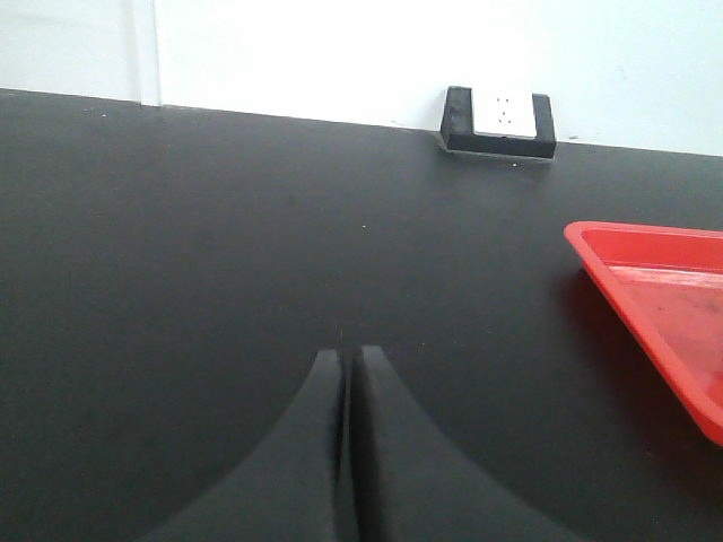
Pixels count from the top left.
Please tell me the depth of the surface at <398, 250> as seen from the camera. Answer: Approximately 0.500m
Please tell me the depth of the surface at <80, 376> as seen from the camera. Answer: Approximately 0.326m
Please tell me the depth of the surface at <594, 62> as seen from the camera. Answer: Approximately 0.801m
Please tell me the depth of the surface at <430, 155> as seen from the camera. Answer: Approximately 0.741m
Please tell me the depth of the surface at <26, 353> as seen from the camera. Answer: Approximately 0.339m
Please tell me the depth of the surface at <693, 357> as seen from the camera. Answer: Approximately 0.392m
